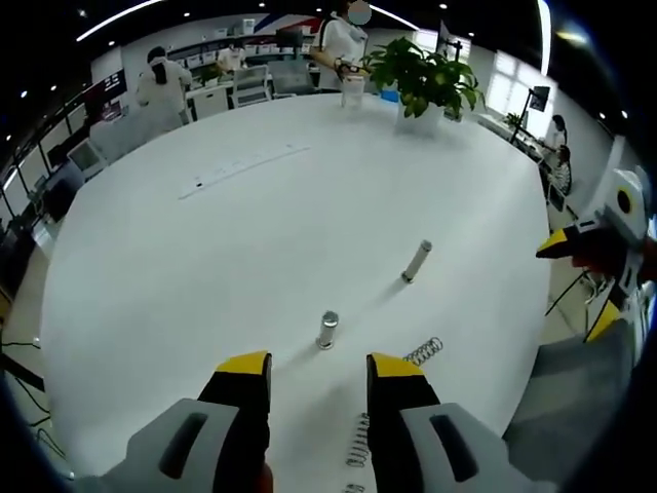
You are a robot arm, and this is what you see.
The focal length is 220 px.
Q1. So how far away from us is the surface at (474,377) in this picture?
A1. roughly 16.0 cm

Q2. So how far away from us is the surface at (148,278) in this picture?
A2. roughly 21.5 cm

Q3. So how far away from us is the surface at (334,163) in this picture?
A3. roughly 39.2 cm

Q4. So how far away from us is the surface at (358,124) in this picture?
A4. roughly 57.6 cm

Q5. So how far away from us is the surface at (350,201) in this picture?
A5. roughly 31.8 cm

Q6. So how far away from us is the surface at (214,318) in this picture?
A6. roughly 19.5 cm

